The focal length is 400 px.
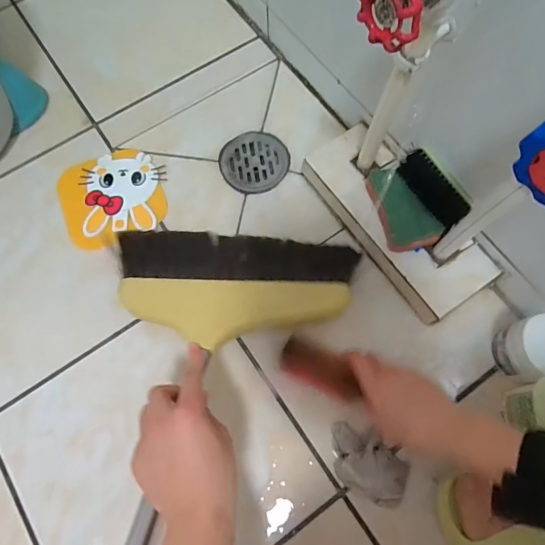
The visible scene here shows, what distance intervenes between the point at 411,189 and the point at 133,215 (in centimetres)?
37.3

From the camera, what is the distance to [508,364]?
463mm

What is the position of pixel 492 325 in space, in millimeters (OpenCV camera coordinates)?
(289, 70, 520)

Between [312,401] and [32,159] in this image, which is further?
[32,159]

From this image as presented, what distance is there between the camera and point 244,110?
0.642 meters

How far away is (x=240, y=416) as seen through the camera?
47.1cm

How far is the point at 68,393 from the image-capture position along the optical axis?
48.1 centimetres

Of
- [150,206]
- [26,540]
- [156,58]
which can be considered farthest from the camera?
[156,58]

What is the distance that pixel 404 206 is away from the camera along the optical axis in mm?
484

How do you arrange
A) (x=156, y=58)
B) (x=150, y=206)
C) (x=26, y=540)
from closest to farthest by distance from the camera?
(x=26, y=540) → (x=150, y=206) → (x=156, y=58)

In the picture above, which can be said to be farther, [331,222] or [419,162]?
[331,222]

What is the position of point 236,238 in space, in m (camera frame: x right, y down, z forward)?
(-0.044, -0.042, 0.490)

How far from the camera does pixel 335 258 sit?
488mm

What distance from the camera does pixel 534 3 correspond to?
294mm

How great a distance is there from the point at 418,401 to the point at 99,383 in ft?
1.213

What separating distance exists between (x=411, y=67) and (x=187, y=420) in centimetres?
35.1

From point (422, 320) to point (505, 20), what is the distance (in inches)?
12.60

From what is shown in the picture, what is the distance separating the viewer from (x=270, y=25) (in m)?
0.625

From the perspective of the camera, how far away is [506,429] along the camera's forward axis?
1.166 ft

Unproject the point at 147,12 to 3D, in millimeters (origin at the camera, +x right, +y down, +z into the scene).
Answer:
(-213, -445, 676)

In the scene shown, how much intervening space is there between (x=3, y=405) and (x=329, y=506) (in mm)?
406

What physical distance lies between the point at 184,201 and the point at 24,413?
13.19 inches
